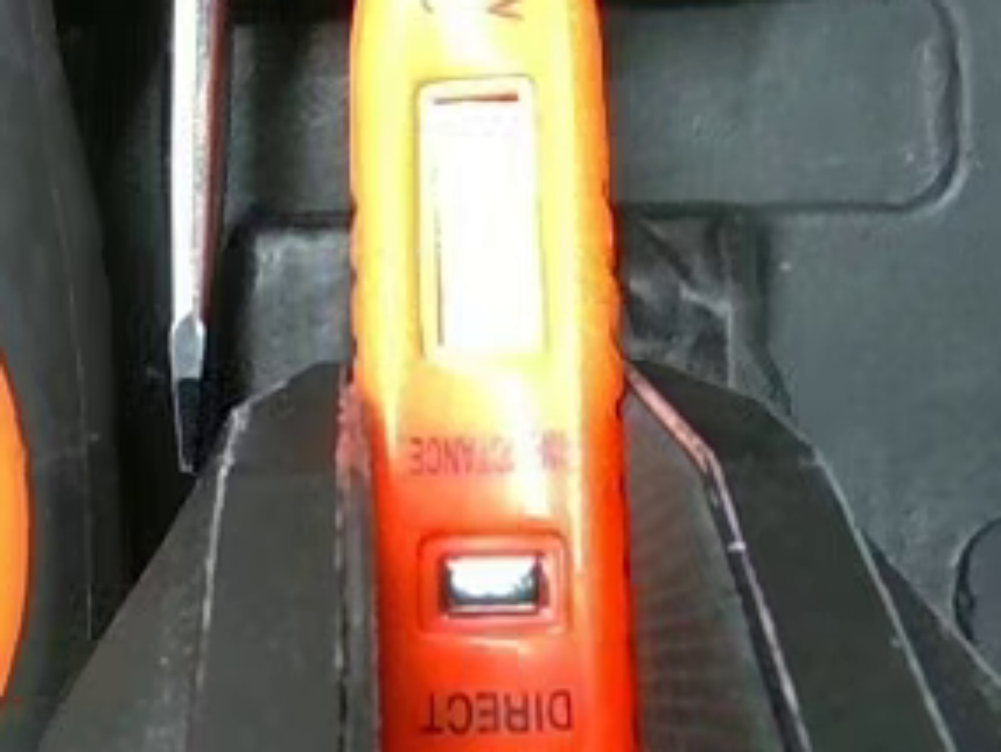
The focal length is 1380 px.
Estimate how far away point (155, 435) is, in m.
0.109
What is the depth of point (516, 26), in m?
0.097
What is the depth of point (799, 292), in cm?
11.4
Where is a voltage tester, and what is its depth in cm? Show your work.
Location: (477, 61)
Endpoints: (351, 229), (610, 216)
Size in the image = sqrt((610 - 351)^2 + (229 - 216)^2) = 259 px
Physical size ≈ 1.8 cm
Distance = focal length * physical size / size in the image = 1380 * 1.8 / 259 = 9.6 cm
